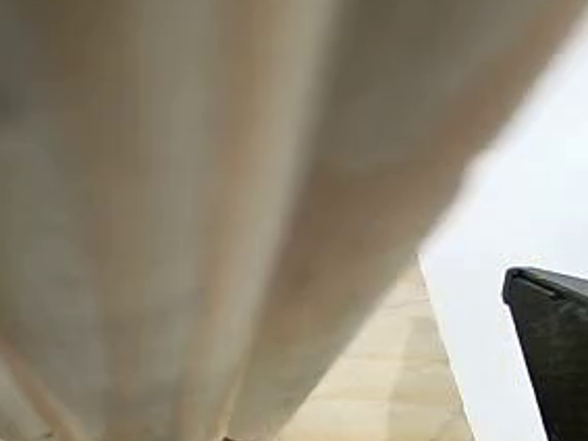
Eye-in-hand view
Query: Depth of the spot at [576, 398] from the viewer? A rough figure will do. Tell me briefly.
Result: I'd say 8 cm.
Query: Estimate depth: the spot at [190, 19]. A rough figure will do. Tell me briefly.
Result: It's roughly 5 cm from the lens.
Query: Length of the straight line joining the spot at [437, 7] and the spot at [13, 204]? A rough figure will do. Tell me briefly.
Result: My estimate is 4 cm.
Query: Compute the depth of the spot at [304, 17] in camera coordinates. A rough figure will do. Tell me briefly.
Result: 5 cm from the camera.
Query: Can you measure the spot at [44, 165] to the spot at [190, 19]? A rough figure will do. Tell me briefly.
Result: About 2 cm, straight-line.
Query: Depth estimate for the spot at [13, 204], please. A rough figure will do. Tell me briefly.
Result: Approximately 6 cm.
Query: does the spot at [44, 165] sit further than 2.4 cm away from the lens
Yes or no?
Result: yes
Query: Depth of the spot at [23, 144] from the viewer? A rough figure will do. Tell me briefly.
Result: Depth: 5 cm.
